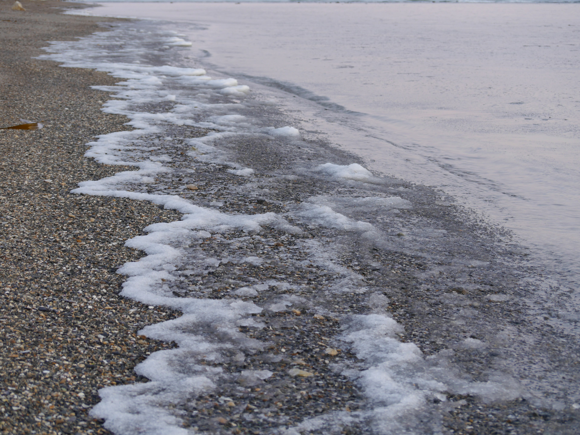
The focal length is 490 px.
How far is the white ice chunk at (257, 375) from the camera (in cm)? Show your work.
Edges: (240, 374), (273, 374)
True size ~ 16.4 cm
Size in pixels = 273 - 240 = 33 px
Depth = focal length * true size / size in pixels = 490 * 16.4 / 33 = 243.5 cm
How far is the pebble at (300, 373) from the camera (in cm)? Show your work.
Edges: (287, 373), (313, 374)
True size ~ 13.1 cm
Size in pixels = sqrt((313 - 287)**2 + (374 - 373)**2) = 26 px
Depth = focal length * true size / size in pixels = 490 * 13.1 / 26 = 246.9 cm
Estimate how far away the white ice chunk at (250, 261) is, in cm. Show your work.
Edges: (244, 258), (262, 263)
True size ~ 14.1 cm
Size in pixels = sqrt((262 - 244)**2 + (263 - 258)**2) = 19 px
Depth = focal length * true size / size in pixels = 490 * 14.1 / 19 = 363.6 cm
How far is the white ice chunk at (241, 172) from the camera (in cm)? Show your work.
Edges: (228, 172), (254, 170)
True size ~ 28.2 cm
Size in pixels = sqrt((254 - 228)**2 + (172 - 170)**2) = 26 px
Depth = focal length * true size / size in pixels = 490 * 28.2 / 26 = 531.5 cm
